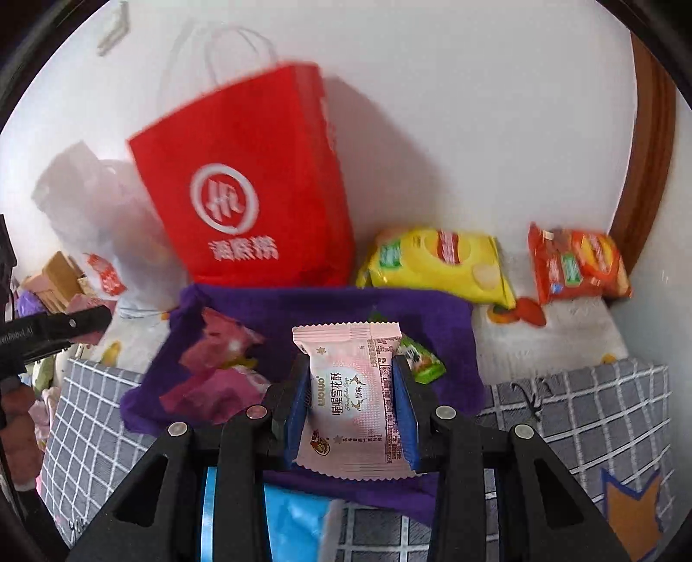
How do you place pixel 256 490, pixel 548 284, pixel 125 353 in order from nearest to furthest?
pixel 256 490, pixel 548 284, pixel 125 353

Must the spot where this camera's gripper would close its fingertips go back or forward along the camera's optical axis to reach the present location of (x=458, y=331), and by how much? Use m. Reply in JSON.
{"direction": "forward", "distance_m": 0.112}

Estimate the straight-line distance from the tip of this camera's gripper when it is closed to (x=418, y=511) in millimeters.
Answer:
118

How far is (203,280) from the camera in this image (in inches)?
13.31

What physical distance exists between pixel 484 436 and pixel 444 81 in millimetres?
328

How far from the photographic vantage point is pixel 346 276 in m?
0.314

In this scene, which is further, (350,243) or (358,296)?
(350,243)

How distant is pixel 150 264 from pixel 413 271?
365 millimetres

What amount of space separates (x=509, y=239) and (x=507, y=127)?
0.565 ft

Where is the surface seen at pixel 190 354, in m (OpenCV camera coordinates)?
(-0.162, 0.060, 0.229)

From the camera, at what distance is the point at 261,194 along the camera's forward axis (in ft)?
0.780

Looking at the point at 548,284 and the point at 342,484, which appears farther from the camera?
the point at 548,284

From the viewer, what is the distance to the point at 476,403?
0.171 m

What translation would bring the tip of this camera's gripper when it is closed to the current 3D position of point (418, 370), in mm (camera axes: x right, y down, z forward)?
(56, 28, 87)

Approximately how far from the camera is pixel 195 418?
0.607ft

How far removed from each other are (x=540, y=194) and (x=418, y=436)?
38.1 cm

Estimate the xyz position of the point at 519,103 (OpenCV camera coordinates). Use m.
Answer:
(0.203, -0.231, 0.212)

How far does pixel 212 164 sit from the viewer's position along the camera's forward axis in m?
0.217

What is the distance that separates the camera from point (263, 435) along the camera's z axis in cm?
7.2

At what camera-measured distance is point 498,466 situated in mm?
61

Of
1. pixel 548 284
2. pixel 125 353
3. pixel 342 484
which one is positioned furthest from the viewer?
pixel 125 353

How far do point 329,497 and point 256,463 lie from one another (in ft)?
0.378

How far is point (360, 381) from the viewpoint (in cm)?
10.6

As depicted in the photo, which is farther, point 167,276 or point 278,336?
point 167,276

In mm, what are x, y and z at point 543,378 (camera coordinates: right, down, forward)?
(188, 82, 202)

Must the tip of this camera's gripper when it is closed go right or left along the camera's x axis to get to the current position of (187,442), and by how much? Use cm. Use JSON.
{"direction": "left", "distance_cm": 4.9}

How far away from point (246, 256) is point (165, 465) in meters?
0.274
